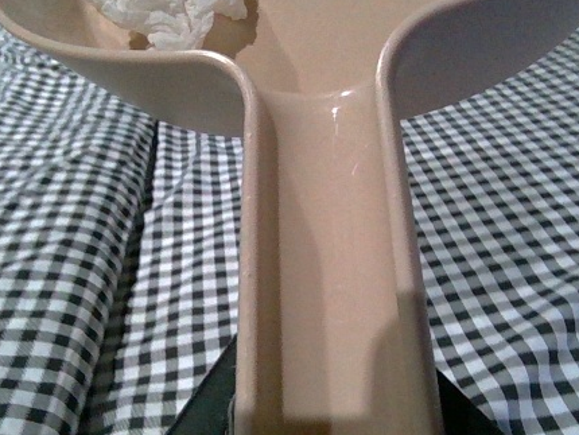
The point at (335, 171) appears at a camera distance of 11.0cm.
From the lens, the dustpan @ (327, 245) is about 10.1cm away.
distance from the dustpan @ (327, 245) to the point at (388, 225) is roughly 1.6cm
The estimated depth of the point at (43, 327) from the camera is 35.7cm.
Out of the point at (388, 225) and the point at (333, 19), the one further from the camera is the point at (333, 19).
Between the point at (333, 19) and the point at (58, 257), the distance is 32.1cm.
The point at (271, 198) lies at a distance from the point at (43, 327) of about 31.2cm.
